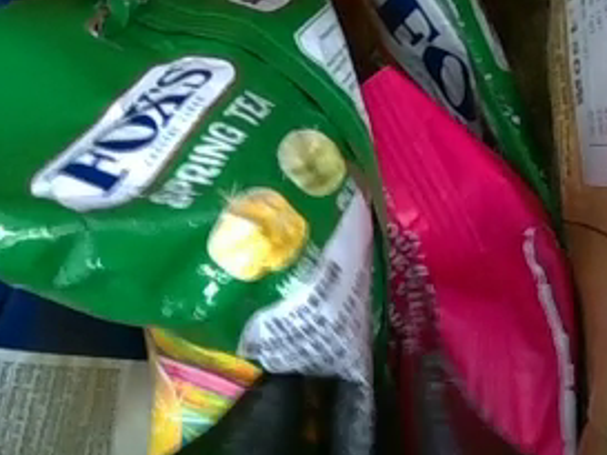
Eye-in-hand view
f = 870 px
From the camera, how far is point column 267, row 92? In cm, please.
12.7 centimetres.
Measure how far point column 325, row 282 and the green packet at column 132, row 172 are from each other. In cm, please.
2.9 centimetres.
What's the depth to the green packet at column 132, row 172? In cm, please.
11.4 centimetres.
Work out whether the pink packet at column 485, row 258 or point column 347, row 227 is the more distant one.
The pink packet at column 485, row 258.
